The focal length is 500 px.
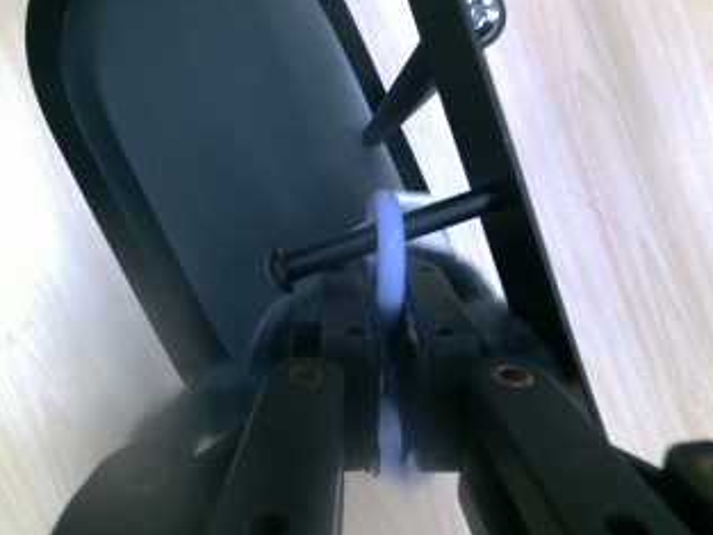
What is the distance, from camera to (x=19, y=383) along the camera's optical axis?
0.276 m

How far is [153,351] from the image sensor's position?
0.278 m

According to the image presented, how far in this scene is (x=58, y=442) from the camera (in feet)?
0.932

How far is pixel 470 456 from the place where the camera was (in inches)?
2.97

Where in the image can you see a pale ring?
[388, 251]

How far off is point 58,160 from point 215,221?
0.090 m

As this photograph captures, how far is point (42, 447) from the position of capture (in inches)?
11.18

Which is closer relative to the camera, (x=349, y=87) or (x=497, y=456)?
(x=497, y=456)

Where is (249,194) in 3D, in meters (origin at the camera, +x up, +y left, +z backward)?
(0.040, 0.058, -0.266)

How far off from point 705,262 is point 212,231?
282 millimetres

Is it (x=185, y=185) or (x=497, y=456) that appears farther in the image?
(x=185, y=185)

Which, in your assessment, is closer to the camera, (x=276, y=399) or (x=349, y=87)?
(x=276, y=399)

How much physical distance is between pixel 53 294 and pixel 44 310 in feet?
0.036

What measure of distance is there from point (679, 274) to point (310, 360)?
0.294m

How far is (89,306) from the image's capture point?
0.272 m

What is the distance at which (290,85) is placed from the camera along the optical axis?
0.259 meters

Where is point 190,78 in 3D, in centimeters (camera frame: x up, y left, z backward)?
(10.0, 8.8, -25.6)

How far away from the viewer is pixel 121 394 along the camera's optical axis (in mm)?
281
